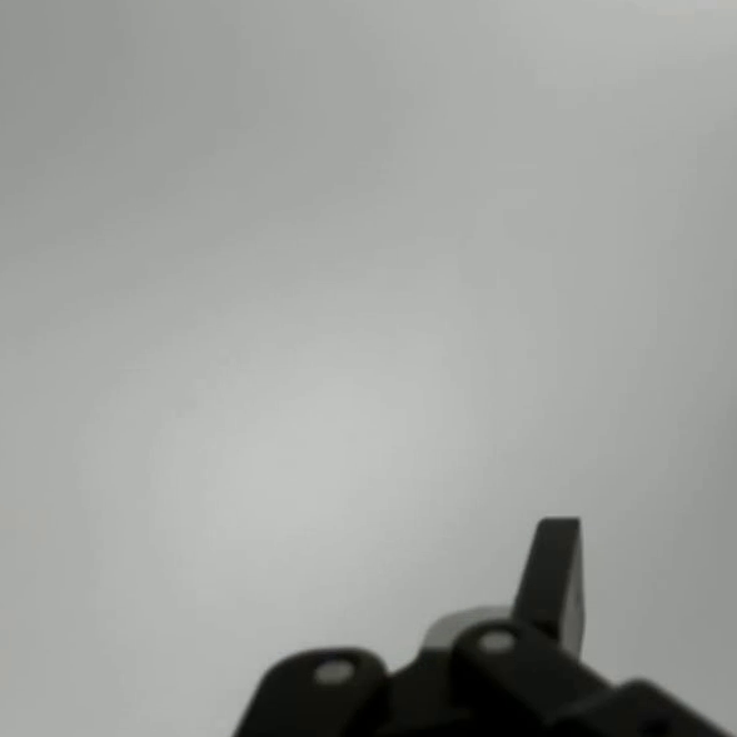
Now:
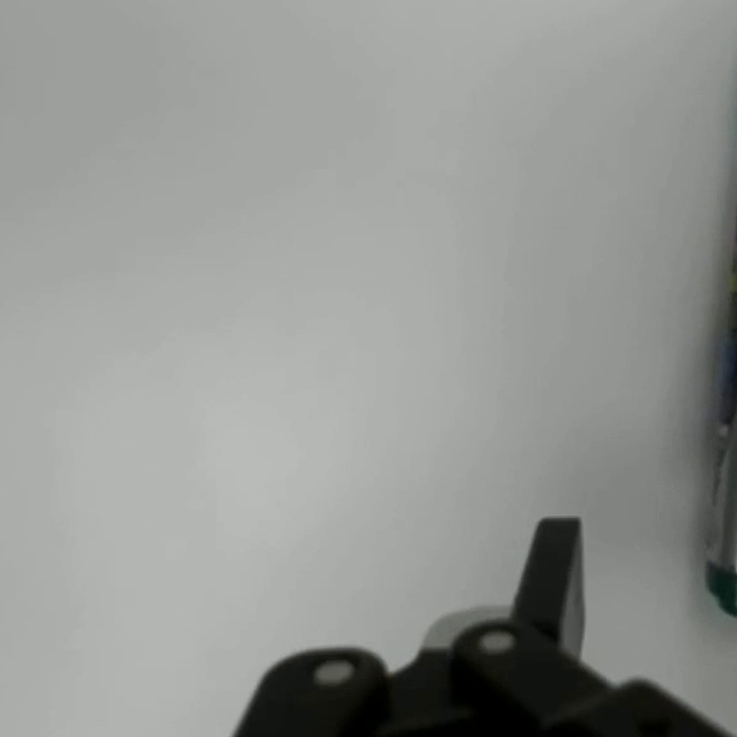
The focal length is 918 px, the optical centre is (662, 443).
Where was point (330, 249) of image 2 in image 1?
[620, 234]
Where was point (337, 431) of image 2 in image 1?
[601, 359]
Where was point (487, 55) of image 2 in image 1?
out of view
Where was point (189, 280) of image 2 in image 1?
[520, 246]
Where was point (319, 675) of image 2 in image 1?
on the gripper
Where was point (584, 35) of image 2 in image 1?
out of view
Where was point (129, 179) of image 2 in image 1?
[494, 175]
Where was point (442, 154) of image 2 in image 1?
[706, 177]
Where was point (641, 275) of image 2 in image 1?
out of view
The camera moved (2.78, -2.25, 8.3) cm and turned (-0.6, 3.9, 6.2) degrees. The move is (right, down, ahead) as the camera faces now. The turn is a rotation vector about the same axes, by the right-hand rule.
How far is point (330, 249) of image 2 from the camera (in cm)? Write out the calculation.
Same point in image 1: (620, 234)
Lens distortion: small
Corrected for the turn = (620, 234) rotated by (0.6, -3.9, -6.2) degrees = (534, 232)
Disparity in x = 534 - 330 = 204 px
Pixels from centre = 534 - 662 = -128 px
Depth = (focal length * move right - pixels from centre * move ahead) / disparity = (918 * 2.78 - (-128) * 8.3) / 204 = (2552.04 - (-1062.4)) / 204 = 3614.44 / 204 = 17.7 cm
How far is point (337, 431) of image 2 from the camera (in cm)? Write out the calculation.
Same point in image 1: (601, 359)
Lens distortion: small
Corrected for the turn = (601, 359) rotated by (0.6, -3.9, -6.2) degrees = (529, 359)
Disparity in x = 529 - 337 = 192 px
Pixels from centre = 529 - 662 = -133 px
Depth = (focal length * move right - pixels from centre * move ahead) / disparity = (918 * 2.78 - (-133) * 8.3) / 192 = (2552.04 - (-1103.9)) / 192 = 3655.94 / 192 = 19.0 cm
